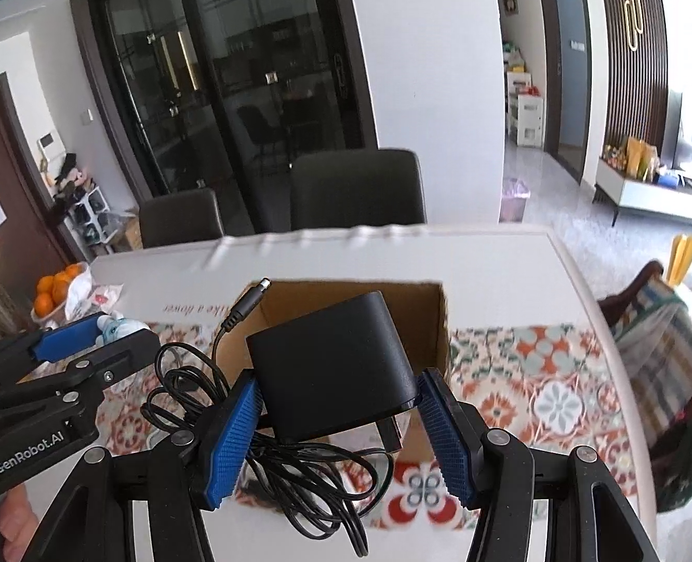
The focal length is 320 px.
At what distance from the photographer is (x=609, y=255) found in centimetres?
152.4

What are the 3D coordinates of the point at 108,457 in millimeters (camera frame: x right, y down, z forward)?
(-61, 45, 56)

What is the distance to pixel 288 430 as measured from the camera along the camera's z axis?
96 millimetres

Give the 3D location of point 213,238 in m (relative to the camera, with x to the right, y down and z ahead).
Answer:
(-0.377, -0.123, 0.854)

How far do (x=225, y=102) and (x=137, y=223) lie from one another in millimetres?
1020

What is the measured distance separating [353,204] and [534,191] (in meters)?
2.097

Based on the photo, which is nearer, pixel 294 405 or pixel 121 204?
pixel 294 405

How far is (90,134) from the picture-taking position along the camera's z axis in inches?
56.34

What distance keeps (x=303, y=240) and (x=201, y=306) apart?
0.897 ft

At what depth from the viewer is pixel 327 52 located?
3.960 ft

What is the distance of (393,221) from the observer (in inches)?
33.58

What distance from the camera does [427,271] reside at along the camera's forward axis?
0.579m

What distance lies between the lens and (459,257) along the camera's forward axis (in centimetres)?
59.4

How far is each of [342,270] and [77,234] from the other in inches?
89.65

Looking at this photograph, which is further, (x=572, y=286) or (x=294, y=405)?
(x=572, y=286)

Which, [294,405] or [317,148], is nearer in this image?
[294,405]

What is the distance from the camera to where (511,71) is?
2815 millimetres

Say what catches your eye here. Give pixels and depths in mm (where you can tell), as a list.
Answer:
- box (434, 320)
- black power adapter (329, 367): 101 mm
